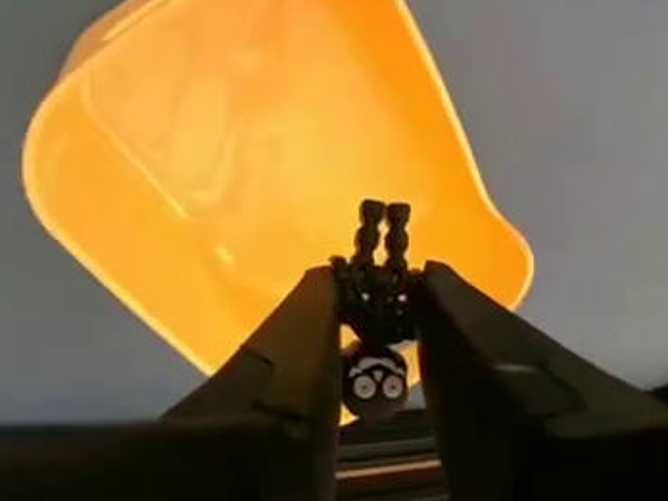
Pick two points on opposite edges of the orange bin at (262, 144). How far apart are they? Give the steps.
Actual size ≈ 11.3 cm
Opposite edges: (62, 244), (447, 90)
Apparent size = √((447 − 62)² + (244 − 90)²) = 415 px
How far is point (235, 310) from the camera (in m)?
0.229
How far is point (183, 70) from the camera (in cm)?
19.1
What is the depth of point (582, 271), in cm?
32.1
